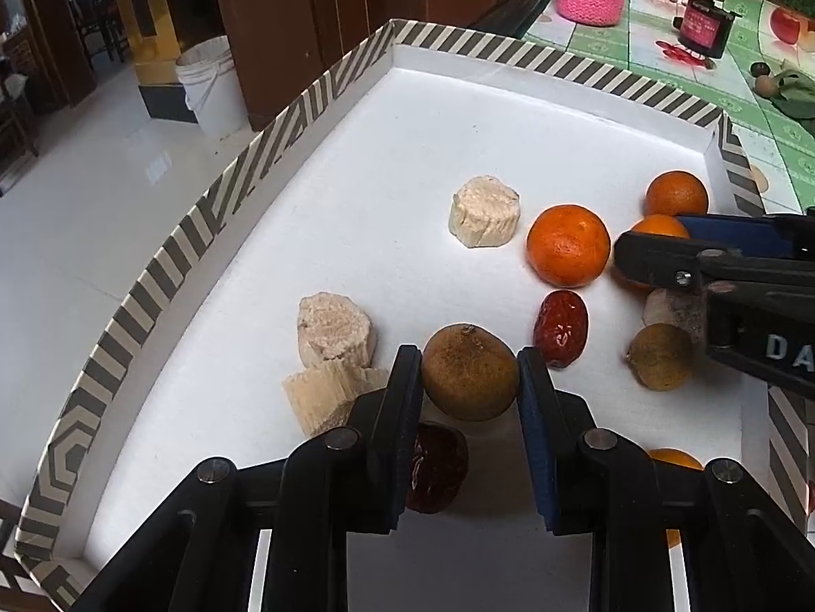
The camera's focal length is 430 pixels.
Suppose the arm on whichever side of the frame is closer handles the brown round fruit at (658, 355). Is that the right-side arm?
Yes.
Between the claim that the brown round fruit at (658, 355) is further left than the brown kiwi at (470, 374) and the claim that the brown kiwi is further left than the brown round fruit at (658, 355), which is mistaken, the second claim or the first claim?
The first claim.
